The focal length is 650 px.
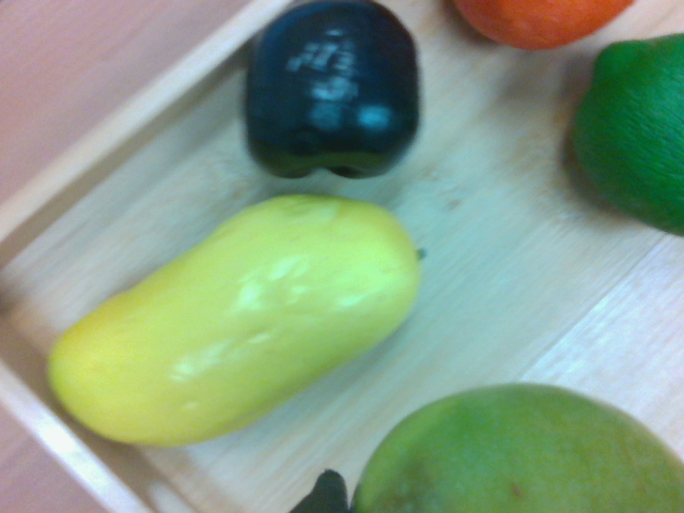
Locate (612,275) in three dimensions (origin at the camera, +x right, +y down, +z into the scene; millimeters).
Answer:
(115, 11, 279)

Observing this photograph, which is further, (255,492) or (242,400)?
(255,492)

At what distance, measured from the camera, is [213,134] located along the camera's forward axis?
249mm

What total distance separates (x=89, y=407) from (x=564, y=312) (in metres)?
0.188

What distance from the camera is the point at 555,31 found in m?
0.230

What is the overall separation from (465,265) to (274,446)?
105 mm

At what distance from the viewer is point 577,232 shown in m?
0.277

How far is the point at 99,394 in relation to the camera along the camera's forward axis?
0.197m

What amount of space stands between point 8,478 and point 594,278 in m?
0.242

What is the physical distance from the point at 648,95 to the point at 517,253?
8.1 centimetres

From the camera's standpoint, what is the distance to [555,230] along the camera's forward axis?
0.902 feet

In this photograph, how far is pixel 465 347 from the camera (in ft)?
0.874

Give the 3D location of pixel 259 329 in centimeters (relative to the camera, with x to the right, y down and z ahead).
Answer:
(-2.6, 2.4, 19.7)

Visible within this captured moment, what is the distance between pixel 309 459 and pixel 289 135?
12.7 cm

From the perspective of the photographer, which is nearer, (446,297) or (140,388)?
(140,388)

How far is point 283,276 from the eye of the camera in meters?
0.199

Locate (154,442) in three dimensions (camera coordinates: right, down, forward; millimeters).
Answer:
(-60, 61, 207)

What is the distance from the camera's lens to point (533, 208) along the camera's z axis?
0.274 metres

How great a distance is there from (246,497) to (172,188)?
0.395ft

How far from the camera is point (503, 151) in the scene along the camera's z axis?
272 millimetres
